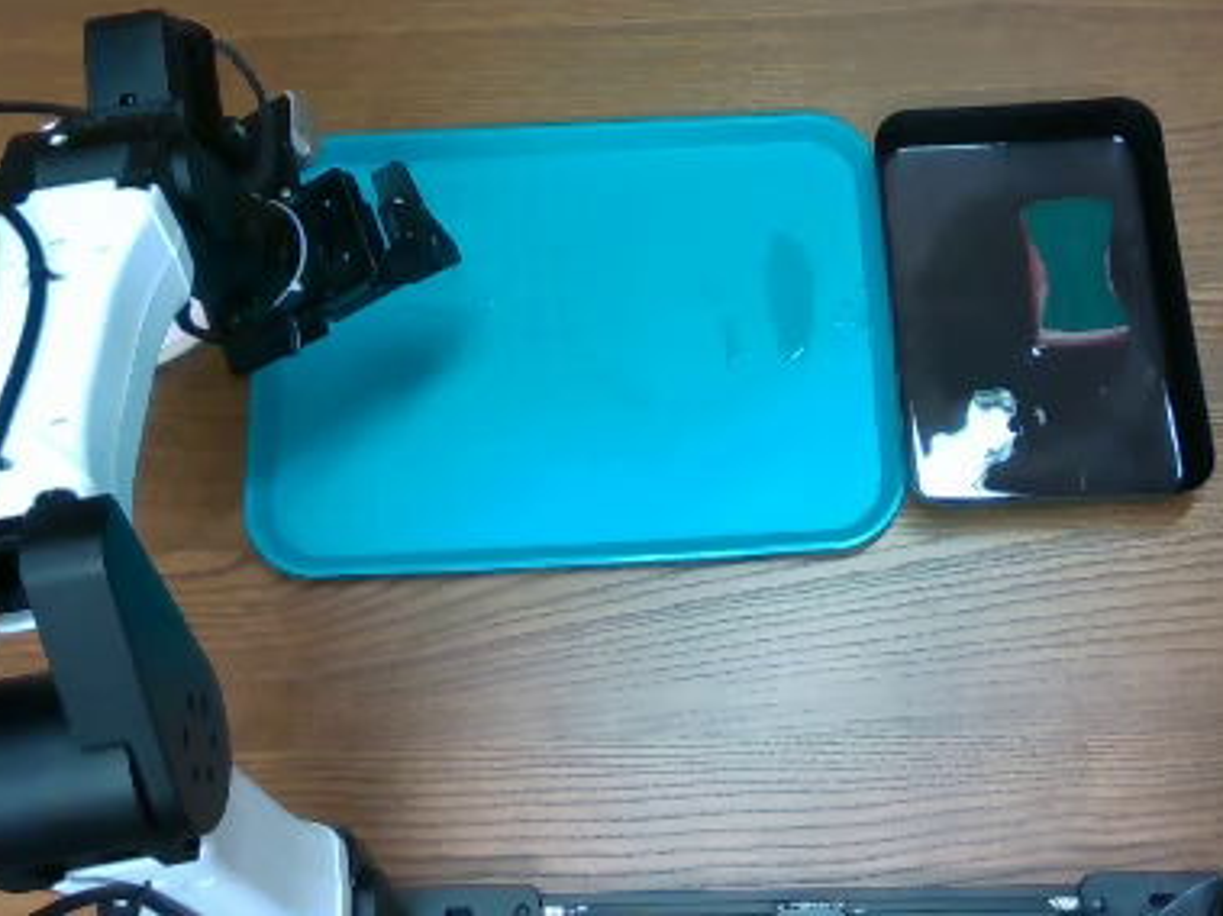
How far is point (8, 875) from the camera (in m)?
0.48
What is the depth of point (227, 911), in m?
0.58
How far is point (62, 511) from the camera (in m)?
0.45
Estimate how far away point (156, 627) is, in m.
0.47
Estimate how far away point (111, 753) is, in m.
0.46
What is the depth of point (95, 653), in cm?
44.5
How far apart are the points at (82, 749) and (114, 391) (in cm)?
12.9
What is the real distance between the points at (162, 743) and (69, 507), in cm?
7.9
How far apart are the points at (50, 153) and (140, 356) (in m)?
0.11
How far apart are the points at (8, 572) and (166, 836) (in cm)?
9.8
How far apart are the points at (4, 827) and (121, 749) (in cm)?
4.3
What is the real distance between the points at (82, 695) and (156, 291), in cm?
18.2
